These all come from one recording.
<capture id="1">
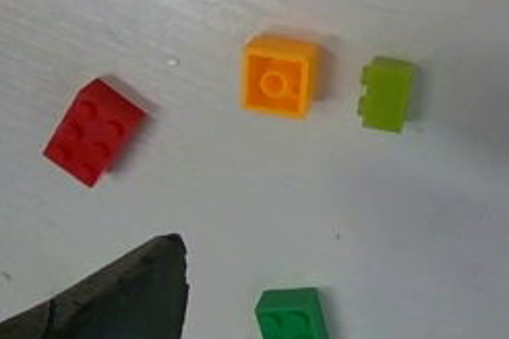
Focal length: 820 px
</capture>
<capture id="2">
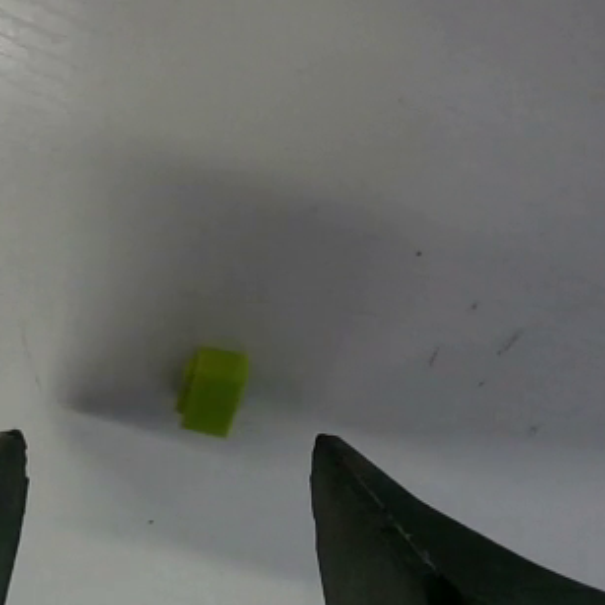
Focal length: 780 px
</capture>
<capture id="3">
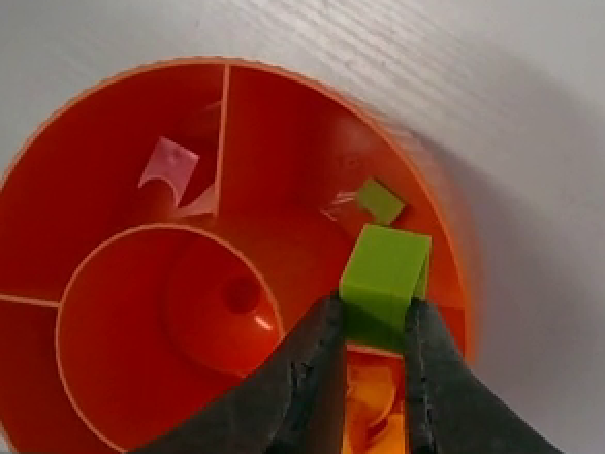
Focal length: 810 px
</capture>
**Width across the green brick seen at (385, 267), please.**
1.5 cm

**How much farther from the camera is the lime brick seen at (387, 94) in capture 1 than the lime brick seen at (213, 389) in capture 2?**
4.4 cm

